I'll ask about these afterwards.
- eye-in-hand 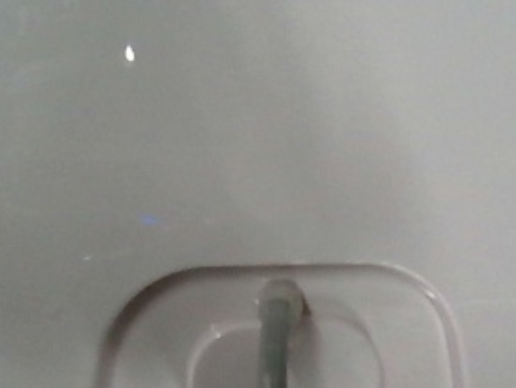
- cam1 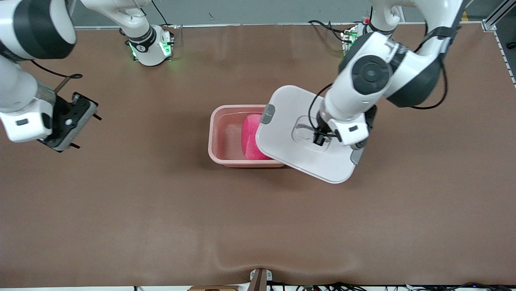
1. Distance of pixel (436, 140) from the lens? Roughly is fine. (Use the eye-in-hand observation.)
17 centimetres
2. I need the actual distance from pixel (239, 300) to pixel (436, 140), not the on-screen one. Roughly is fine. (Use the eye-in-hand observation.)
6 centimetres
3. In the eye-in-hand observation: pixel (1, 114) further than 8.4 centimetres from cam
yes
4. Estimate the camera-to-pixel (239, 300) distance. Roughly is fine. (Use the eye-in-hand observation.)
17 centimetres
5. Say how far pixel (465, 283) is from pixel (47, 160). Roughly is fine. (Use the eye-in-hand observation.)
10 centimetres
